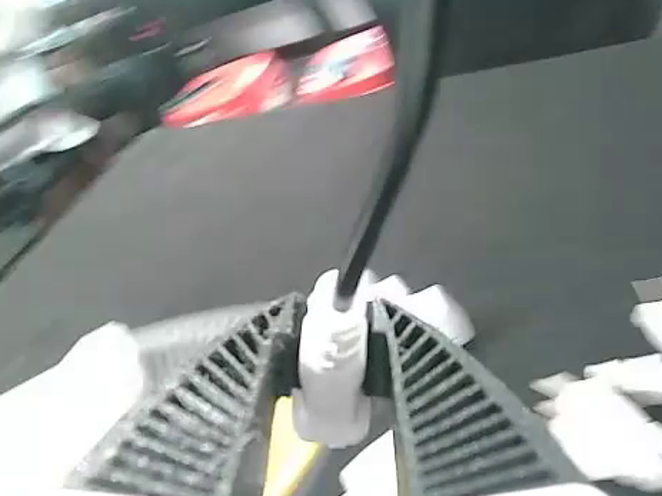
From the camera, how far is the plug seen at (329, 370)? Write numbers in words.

one hundred seventeen millimetres

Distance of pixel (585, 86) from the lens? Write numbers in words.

four hundred eight millimetres

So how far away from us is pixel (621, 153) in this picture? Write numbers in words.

three hundred forty-nine millimetres

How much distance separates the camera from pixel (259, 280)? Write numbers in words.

four hundred fifty-one millimetres

